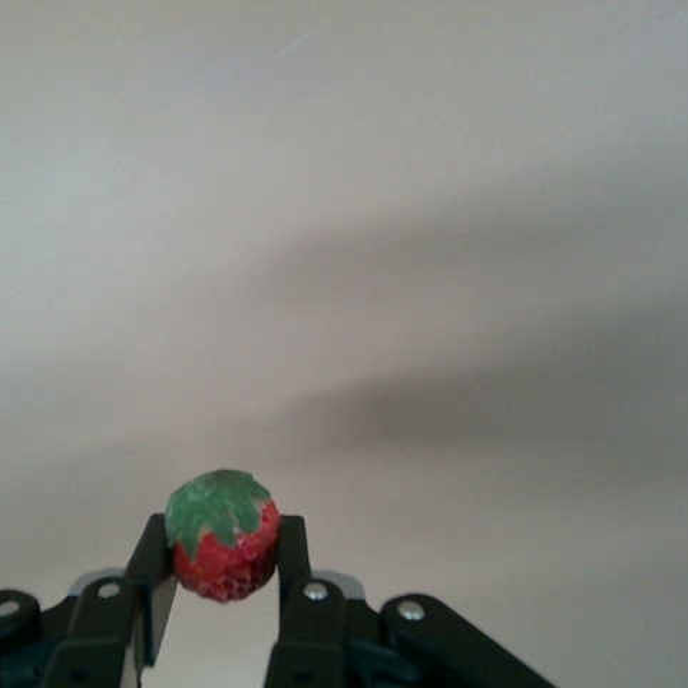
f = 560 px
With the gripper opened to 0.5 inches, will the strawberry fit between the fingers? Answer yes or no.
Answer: no
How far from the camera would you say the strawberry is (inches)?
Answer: approx. 5.5 inches
